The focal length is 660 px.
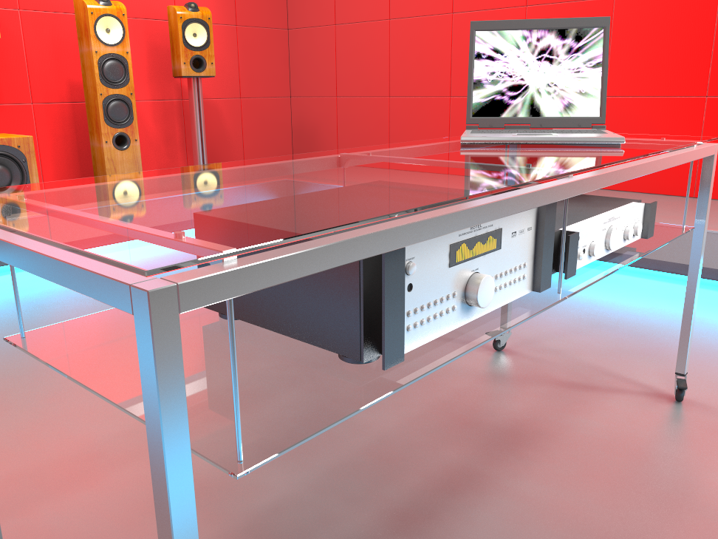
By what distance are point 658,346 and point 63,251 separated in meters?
1.98

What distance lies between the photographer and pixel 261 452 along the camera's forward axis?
0.63m

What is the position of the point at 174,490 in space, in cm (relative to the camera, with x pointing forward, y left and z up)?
(53, 15, -18)

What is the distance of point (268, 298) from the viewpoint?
887 millimetres

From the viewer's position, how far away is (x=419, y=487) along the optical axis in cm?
139

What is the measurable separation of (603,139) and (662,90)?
2337mm

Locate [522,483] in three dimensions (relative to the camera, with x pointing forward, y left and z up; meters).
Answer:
(1.40, -0.35, -0.46)

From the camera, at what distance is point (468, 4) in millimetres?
3981

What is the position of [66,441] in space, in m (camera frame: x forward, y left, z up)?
(1.58, 0.71, -0.42)

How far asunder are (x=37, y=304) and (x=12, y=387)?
808 millimetres

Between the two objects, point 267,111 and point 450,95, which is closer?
point 450,95

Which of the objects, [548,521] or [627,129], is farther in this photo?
[627,129]

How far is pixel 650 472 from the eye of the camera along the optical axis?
144cm

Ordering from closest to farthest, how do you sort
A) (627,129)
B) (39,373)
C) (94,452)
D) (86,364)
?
(86,364)
(94,452)
(39,373)
(627,129)

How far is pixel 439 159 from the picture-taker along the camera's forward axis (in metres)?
1.18

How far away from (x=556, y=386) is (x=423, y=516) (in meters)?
0.72

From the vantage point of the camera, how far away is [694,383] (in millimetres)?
1858

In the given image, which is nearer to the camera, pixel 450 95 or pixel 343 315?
pixel 343 315

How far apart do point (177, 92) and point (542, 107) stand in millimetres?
3328

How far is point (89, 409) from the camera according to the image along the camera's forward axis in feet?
5.71

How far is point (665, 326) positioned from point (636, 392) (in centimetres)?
60

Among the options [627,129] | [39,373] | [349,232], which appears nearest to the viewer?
[349,232]

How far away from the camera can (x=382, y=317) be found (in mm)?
754
